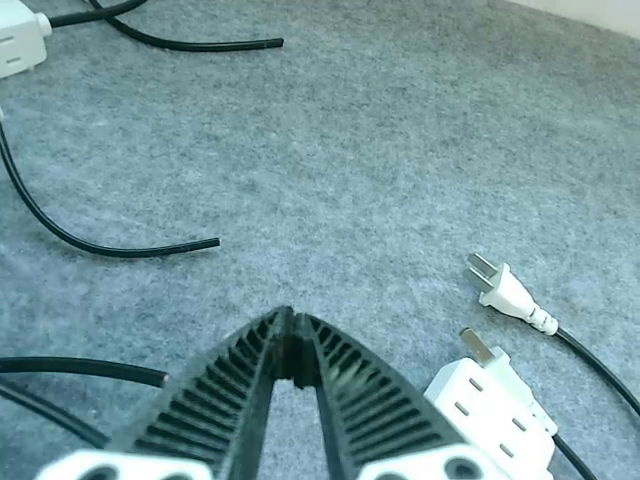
- the loose two-prong plug @ <505, 290> camera range: 220 mm
- the white outlet block @ <492, 405> camera range: 181 mm
- the spot at pixel <600, 294> camera range: 253 mm
